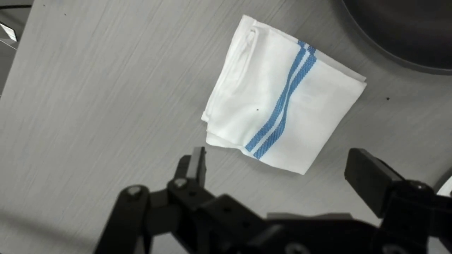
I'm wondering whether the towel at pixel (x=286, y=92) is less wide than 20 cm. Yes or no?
yes
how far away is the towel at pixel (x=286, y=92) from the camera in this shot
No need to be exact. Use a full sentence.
The towel at pixel (x=286, y=92) lies at roughly 30 cm from the camera.
